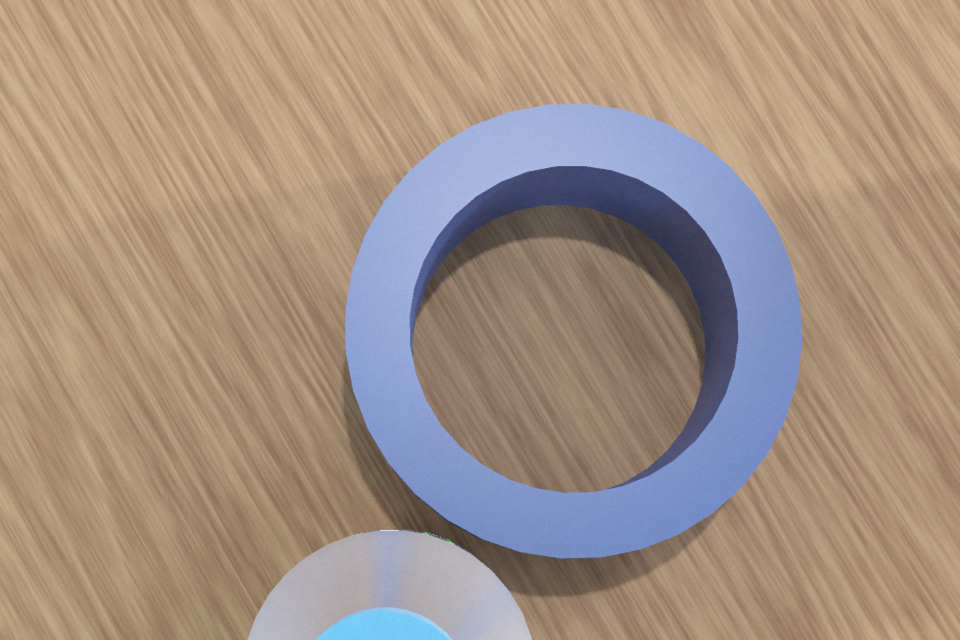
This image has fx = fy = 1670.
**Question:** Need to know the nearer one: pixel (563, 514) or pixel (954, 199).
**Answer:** pixel (563, 514)

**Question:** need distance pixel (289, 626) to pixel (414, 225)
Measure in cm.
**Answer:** 11.5

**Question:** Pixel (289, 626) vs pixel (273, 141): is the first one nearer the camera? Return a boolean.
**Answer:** True

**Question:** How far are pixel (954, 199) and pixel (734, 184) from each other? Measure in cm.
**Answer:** 8.3

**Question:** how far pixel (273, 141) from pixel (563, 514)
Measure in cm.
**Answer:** 13.0

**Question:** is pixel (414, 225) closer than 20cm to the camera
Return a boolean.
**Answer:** False

